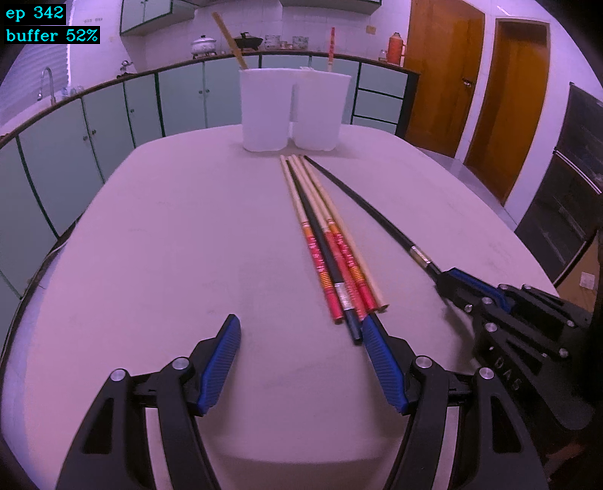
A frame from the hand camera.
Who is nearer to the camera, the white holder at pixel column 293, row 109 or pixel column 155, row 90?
The white holder at pixel column 293, row 109.

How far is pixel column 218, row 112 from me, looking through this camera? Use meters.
1.54m.

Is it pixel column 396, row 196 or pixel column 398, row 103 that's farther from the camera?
Pixel column 398, row 103.

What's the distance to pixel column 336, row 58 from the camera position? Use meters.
1.19m.

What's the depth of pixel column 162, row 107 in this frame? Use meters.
1.44m.

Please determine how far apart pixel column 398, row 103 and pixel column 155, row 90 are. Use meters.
2.01m.

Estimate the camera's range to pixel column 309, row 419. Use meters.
0.09m.

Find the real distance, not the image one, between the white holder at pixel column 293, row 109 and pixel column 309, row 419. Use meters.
0.33m.

